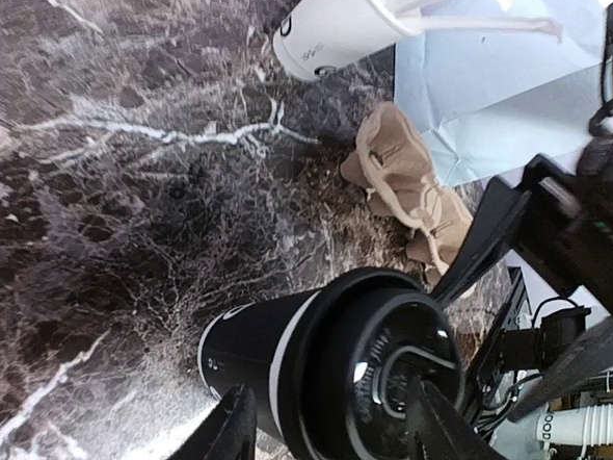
By how much should the gripper move forward to bring its tips level with the cup at [340, 23]?
1. 0.42 metres
2. 0.21 metres
2
To center the cup at [340, 23] on the gripper's axis, what sideways and vertical motion is required?
1. right 0.01 metres; up 0.12 metres
2. right 0.01 metres; down 0.12 metres
1
